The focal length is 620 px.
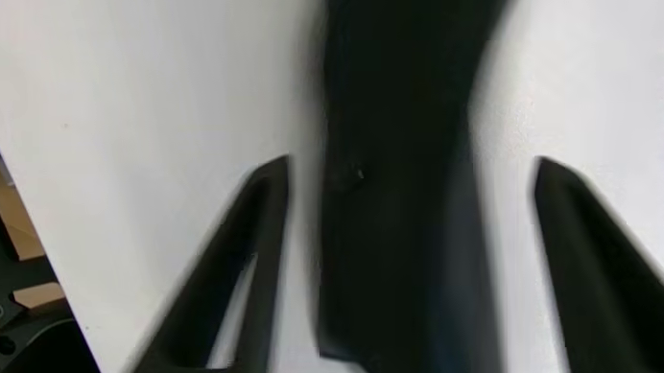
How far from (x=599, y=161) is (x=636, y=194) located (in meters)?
0.021

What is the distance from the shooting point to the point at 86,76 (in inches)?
9.24

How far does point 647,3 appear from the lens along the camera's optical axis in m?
0.227

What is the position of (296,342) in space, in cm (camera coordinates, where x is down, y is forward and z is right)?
(6.6, 26.0, -1.5)

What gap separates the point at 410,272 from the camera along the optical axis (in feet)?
0.612

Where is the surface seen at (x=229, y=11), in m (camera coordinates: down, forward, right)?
(-0.064, 0.228, -0.037)

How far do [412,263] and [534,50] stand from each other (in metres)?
0.102

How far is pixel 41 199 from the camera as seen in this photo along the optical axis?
24.6 centimetres

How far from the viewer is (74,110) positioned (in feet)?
0.779

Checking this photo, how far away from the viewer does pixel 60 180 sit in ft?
0.800

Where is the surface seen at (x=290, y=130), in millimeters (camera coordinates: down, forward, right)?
(-21, 237, -16)

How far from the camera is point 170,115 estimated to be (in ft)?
0.780

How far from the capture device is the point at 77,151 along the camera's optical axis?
0.241 meters

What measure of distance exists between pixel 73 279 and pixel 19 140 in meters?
0.059

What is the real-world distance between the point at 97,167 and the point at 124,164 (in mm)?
10

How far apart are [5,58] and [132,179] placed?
0.064m

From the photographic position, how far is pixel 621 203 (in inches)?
9.64

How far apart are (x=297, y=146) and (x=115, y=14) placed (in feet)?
0.268
